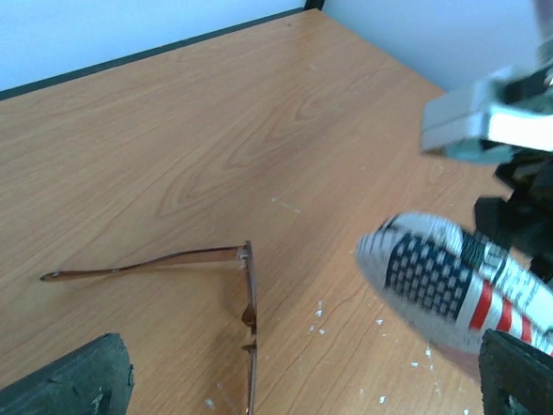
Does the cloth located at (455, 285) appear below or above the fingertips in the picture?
Above.

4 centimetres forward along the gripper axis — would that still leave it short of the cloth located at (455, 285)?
No.

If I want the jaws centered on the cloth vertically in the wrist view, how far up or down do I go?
Up 0.5 centimetres.

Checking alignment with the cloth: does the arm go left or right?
Right.

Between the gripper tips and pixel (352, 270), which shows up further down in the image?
The gripper tips.

